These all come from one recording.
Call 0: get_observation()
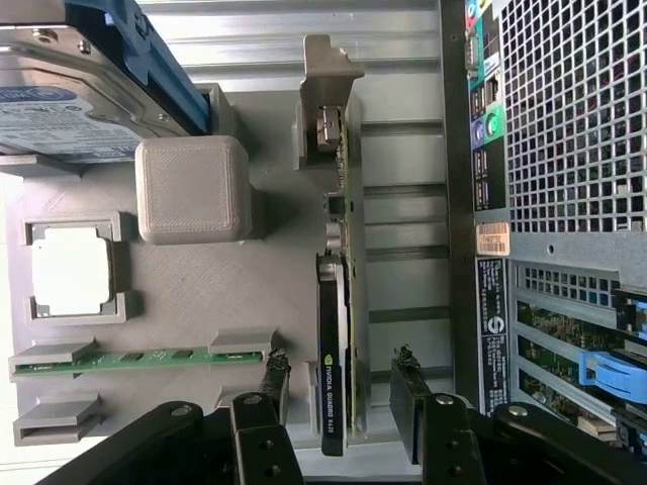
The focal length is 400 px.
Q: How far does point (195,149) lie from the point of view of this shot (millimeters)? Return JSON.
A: {"result_mm": 106}
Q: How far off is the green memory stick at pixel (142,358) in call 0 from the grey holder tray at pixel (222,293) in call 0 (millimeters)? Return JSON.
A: {"result_mm": 59}
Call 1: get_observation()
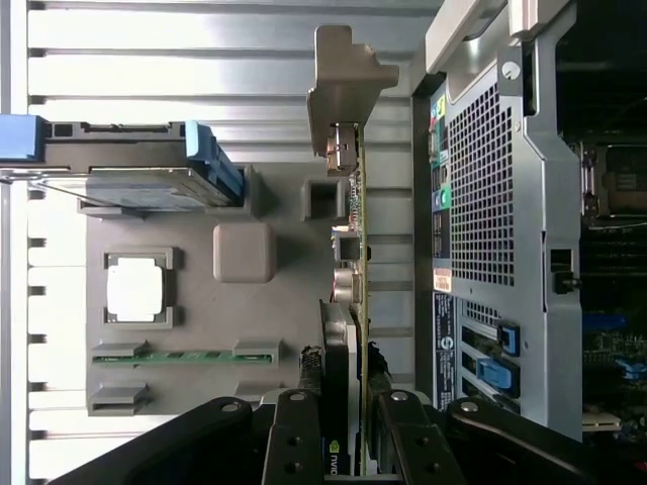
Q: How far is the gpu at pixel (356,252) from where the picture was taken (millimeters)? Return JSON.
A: {"result_mm": 146}
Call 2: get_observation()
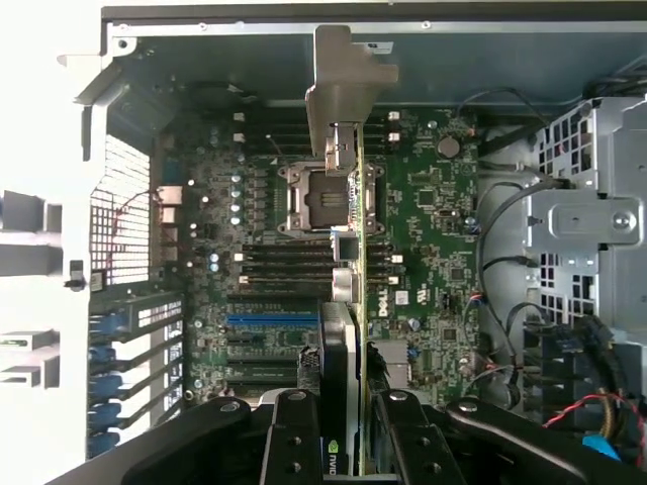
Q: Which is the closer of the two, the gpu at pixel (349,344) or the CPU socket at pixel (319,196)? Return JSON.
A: {"result": "gpu"}
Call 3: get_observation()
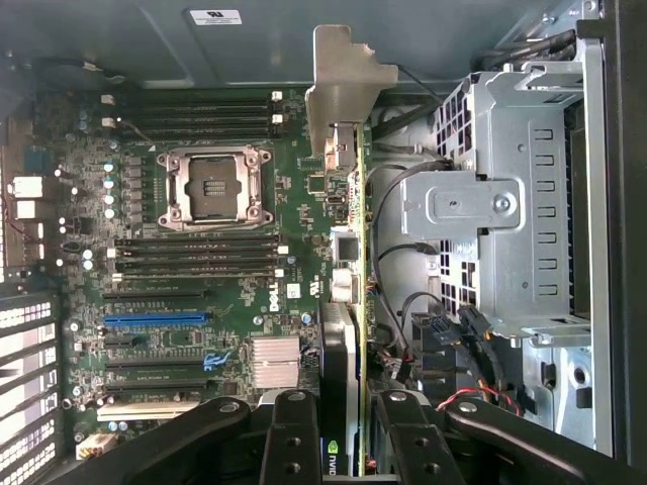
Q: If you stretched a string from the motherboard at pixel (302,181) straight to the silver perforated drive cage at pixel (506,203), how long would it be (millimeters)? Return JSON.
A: {"result_mm": 172}
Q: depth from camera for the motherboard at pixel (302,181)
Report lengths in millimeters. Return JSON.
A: {"result_mm": 362}
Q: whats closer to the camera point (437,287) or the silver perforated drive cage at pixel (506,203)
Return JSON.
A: {"result": "silver perforated drive cage at pixel (506,203)"}
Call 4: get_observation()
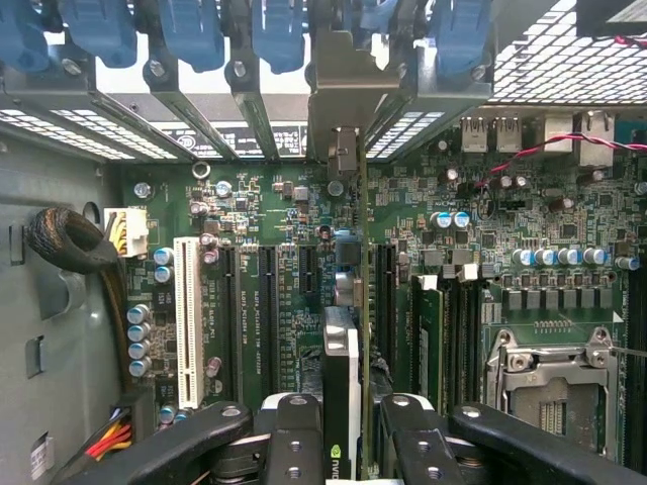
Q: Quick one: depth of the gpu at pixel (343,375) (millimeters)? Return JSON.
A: {"result_mm": 126}
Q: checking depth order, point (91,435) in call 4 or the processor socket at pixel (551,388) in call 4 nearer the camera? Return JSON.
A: {"result": "point (91,435) in call 4"}
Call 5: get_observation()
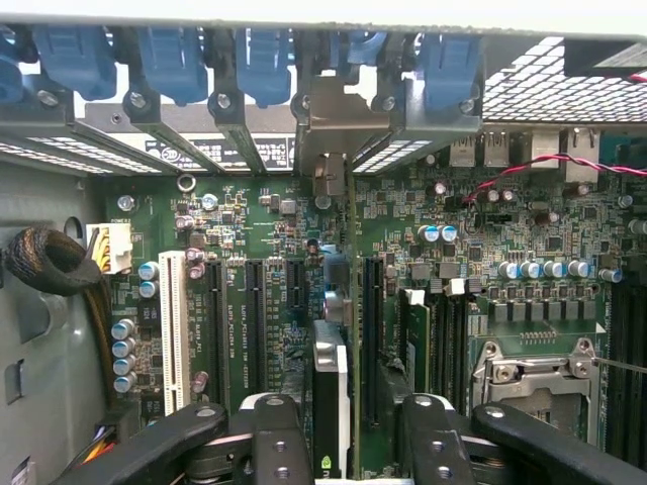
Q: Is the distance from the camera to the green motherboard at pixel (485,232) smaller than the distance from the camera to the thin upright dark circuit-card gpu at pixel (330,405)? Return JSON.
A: {"result": false}
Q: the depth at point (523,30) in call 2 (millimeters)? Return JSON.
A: {"result_mm": 242}
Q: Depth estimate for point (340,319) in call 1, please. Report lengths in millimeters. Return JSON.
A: {"result_mm": 143}
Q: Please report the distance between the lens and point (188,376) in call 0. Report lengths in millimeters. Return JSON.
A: {"result_mm": 246}
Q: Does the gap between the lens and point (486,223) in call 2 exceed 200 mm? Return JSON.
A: {"result": true}
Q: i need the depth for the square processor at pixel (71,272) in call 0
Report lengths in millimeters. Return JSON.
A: {"result_mm": 225}
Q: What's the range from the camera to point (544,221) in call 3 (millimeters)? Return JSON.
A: {"result_mm": 288}
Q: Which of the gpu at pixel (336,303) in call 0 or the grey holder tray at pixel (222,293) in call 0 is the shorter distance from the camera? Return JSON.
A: {"result": "gpu"}
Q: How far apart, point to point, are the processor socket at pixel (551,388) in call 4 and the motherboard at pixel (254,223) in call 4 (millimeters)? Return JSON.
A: {"result_mm": 187}
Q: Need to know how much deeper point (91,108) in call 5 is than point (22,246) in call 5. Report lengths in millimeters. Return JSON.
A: {"result_mm": 62}
